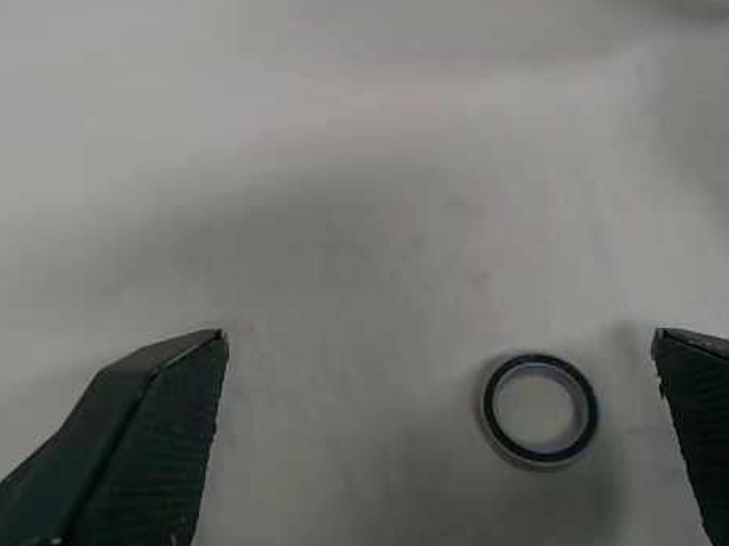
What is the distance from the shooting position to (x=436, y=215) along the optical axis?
0.419 feet

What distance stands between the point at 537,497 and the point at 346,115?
0.090 meters

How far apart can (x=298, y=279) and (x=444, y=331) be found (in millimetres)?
29

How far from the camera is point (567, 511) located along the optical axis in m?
0.096

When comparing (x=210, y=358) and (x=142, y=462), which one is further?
(x=210, y=358)

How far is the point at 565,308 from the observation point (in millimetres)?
115

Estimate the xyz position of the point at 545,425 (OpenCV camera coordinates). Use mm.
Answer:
(30, 26, 103)

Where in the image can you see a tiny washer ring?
(538, 409)

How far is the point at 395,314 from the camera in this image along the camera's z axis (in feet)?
0.380

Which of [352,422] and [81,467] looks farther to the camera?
[352,422]

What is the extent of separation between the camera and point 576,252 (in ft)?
0.399

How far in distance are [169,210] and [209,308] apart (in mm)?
25

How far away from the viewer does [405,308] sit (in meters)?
0.117

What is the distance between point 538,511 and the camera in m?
0.097

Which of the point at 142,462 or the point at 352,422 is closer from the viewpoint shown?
the point at 142,462

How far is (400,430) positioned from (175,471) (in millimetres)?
40

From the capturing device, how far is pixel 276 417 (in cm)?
10.6

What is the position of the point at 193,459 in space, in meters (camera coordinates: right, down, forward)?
(-0.024, 0.026, 0.087)
